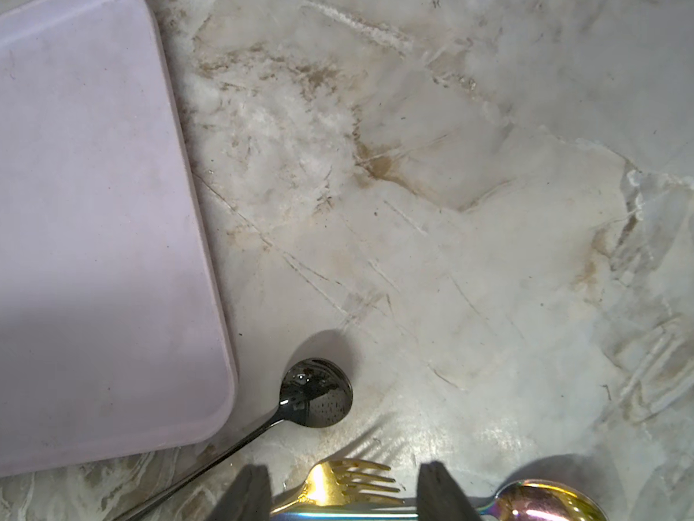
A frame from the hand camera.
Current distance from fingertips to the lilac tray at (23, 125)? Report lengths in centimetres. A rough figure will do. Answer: 30 centimetres.
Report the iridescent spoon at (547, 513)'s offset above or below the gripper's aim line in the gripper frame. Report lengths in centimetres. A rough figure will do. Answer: Down 11 centimetres.
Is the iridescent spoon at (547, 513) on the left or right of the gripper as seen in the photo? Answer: Right.
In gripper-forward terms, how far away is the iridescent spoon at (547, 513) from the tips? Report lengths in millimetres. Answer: 65 millimetres.
